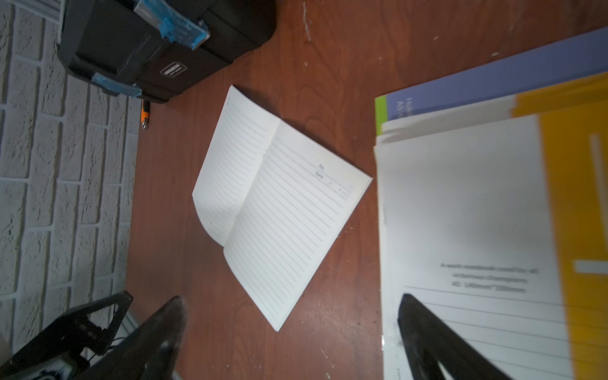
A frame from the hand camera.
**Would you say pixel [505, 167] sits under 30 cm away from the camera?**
Yes.

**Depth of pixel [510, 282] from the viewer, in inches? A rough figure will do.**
Somewhere near 5 in.

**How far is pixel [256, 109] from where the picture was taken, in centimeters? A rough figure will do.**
That's 29 cm.

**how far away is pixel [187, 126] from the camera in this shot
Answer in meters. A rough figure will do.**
Around 0.43 m.

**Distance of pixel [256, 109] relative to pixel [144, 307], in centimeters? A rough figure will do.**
~53 cm

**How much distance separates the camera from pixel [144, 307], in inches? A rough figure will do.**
20 in from the camera.

